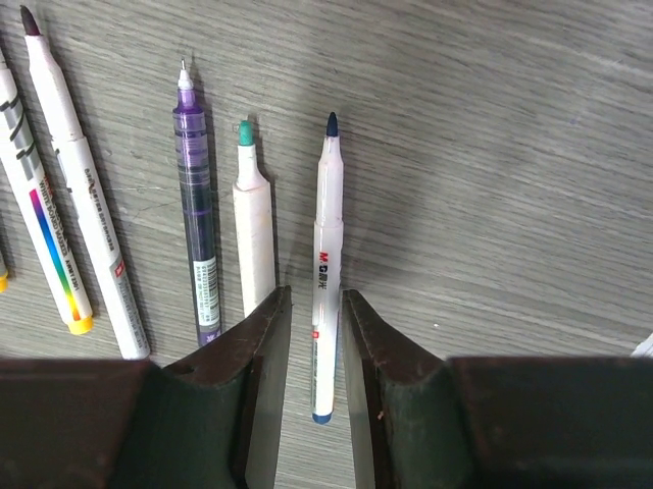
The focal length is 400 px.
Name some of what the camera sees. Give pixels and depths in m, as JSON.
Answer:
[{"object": "uncapped blue-tipped pen", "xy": [324, 204], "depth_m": 0.130}]

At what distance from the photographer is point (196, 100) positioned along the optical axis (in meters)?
0.12

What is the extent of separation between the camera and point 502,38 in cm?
11.0

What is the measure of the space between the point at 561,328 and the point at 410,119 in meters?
0.11

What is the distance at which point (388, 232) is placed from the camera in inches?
5.61

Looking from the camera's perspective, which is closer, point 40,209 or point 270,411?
point 270,411

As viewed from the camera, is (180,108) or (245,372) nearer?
(245,372)

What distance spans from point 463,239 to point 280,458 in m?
0.15

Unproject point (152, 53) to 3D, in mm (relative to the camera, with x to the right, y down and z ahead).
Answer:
(-50, -58, 117)

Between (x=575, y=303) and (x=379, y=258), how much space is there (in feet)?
0.26

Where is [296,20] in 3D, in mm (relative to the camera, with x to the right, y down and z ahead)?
(-7, -64, 111)

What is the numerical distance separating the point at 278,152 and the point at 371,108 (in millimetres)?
33

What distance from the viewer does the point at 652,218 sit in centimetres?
13.4

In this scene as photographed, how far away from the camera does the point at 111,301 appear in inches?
6.00

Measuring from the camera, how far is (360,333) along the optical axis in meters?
0.10

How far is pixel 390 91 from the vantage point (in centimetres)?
11.9

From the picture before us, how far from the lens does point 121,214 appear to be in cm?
14.5

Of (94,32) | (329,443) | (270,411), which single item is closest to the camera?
(270,411)
